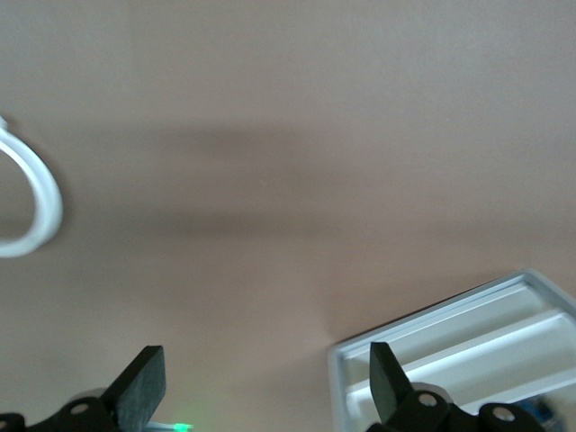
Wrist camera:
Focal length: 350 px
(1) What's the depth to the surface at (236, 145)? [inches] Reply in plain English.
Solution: The surface at (236, 145) is at a depth of 15.8 inches.
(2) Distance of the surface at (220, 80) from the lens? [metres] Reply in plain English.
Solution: The camera sees the surface at (220, 80) at a depth of 0.377 metres.
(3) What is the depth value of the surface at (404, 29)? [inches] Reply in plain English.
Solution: The surface at (404, 29) sits 13.8 inches from the camera.
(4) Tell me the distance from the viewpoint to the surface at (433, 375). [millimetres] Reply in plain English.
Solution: The range from the camera to the surface at (433, 375) is 395 millimetres.
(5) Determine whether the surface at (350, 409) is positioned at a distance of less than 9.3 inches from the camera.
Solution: Nope.
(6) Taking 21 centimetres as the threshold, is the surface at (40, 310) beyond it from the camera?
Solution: Yep.
